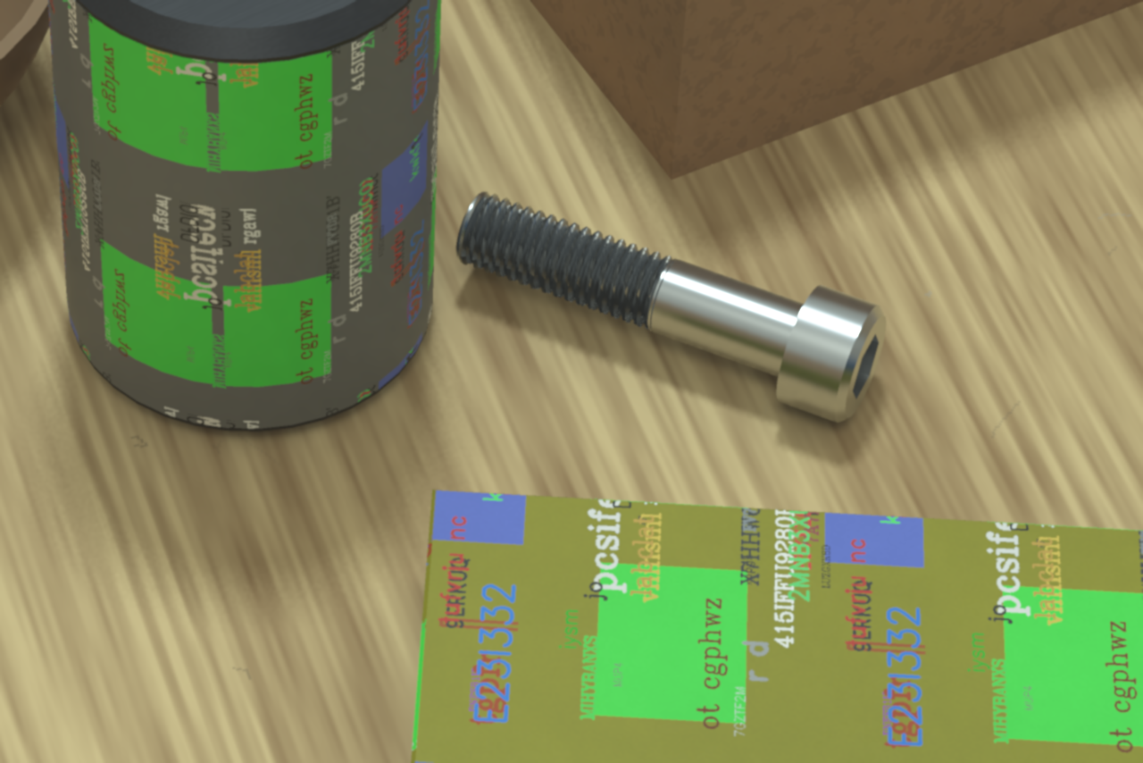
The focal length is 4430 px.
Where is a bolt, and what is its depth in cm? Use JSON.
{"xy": [687, 303], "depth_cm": 88.3}
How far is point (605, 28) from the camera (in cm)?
93.4
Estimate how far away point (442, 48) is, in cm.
95.4
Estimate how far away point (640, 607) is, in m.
0.82
